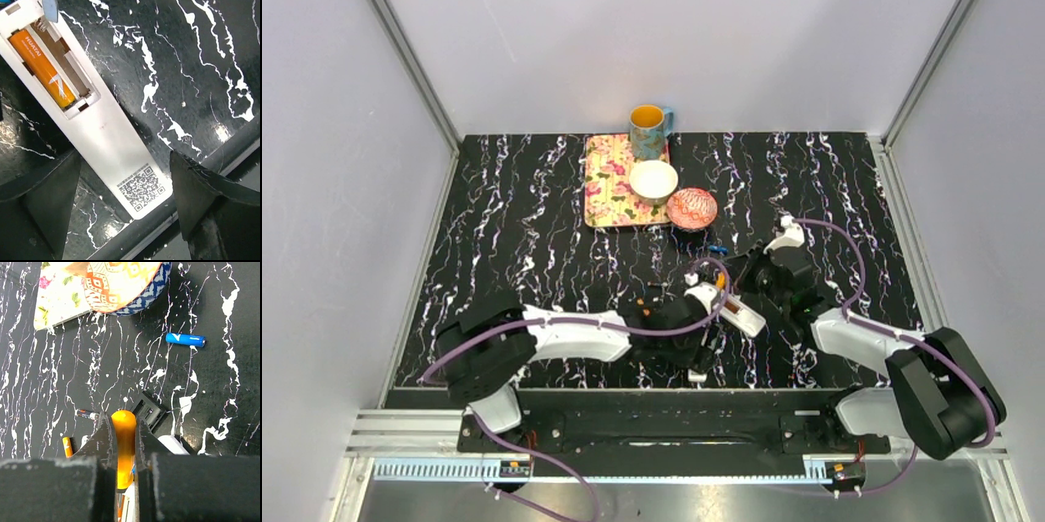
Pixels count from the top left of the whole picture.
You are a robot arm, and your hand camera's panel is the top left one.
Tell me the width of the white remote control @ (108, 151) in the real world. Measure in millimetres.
35 mm

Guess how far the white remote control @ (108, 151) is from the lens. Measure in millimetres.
139 mm

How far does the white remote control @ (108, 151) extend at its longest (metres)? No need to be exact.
0.15 m

